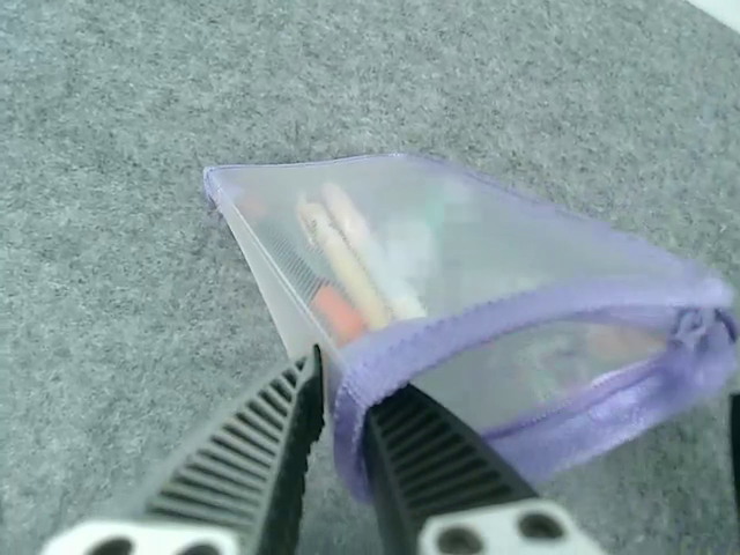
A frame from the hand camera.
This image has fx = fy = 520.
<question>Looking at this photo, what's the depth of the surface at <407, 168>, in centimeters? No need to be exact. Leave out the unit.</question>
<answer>30</answer>
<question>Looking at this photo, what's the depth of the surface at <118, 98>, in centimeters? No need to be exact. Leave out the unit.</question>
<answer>28</answer>
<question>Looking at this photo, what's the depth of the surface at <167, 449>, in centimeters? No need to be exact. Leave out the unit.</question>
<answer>24</answer>
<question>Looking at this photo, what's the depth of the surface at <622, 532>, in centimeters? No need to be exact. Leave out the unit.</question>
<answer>29</answer>
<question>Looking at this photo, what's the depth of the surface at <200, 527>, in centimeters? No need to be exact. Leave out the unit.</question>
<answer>8</answer>
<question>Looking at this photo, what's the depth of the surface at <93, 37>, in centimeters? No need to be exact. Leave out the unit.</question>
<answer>29</answer>
